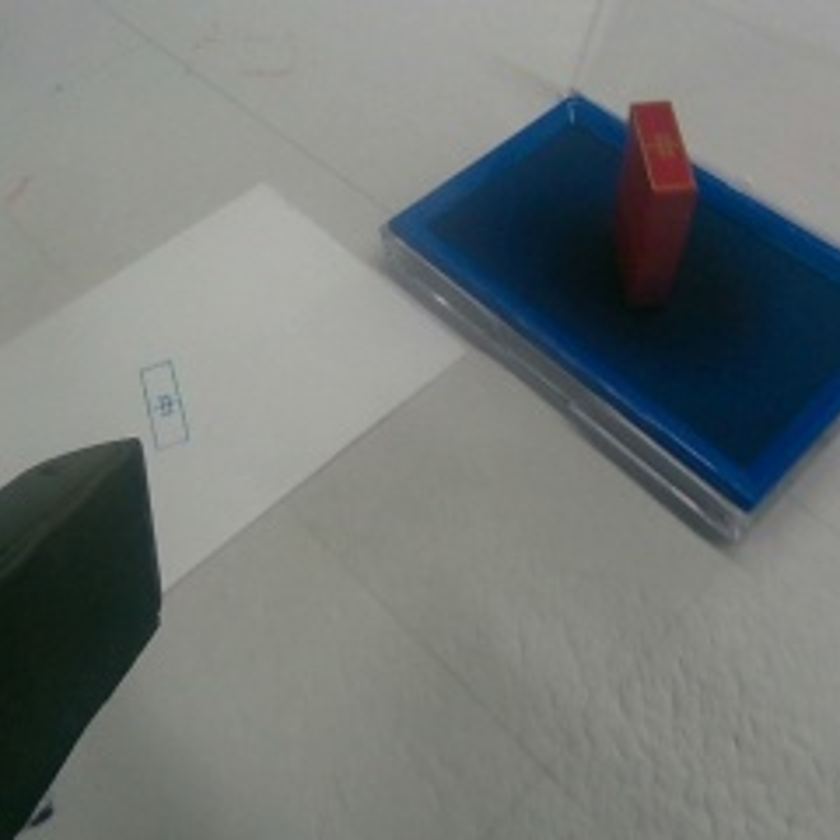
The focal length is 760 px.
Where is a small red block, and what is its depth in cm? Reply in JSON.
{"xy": [656, 190], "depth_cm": 17.5}
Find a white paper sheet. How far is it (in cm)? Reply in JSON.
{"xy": [243, 351], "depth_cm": 23.1}
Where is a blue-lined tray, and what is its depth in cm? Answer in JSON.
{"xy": [712, 379], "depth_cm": 19.8}
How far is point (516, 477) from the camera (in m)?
0.20
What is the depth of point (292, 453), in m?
0.21
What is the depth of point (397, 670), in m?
0.18
